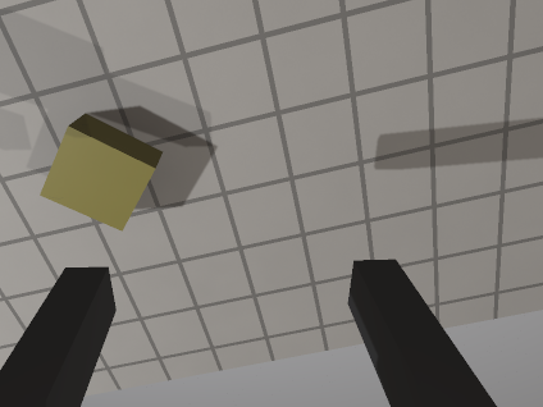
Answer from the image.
jaw tips to the block forward along the gripper's pointing direction:
0.06m
in-plane offset from the gripper's centerline to the block:
left by 0.06m, then up by 0.01m
left-right and up-down from the tool axis to the surface at (x=4, y=324):
left by 0.13m, then down by 0.10m
the surface at (x=465, y=315) horizontal side vs hand:
right
